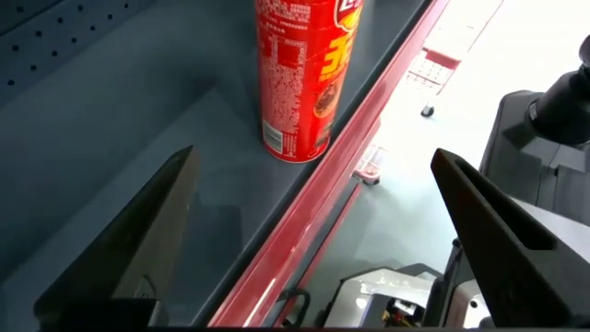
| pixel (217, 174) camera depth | 276 mm |
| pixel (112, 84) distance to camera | 321 mm |
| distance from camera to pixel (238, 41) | 360 mm |
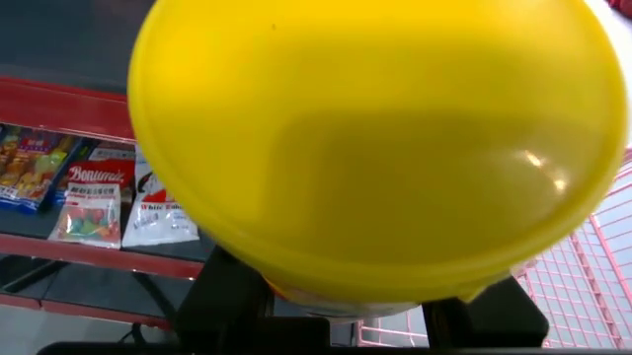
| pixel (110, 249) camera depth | 601 mm |
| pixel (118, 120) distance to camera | 262 mm |
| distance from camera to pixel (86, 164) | 644 mm |
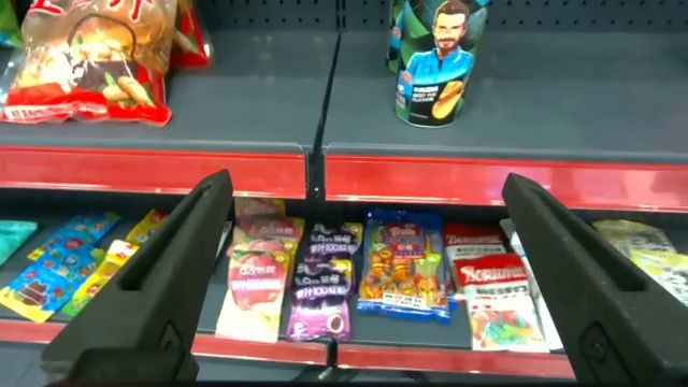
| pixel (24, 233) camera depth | 757 mm |
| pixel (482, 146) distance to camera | 306 mm |
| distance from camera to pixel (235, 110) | 361 mm |
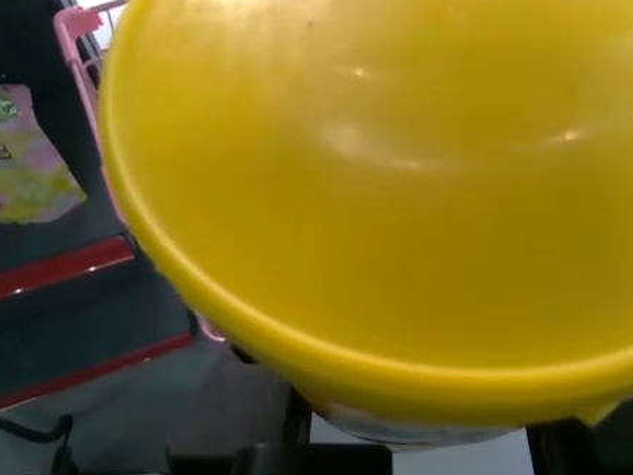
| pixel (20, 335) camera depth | 1039 mm |
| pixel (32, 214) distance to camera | 693 mm |
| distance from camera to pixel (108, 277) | 1089 mm |
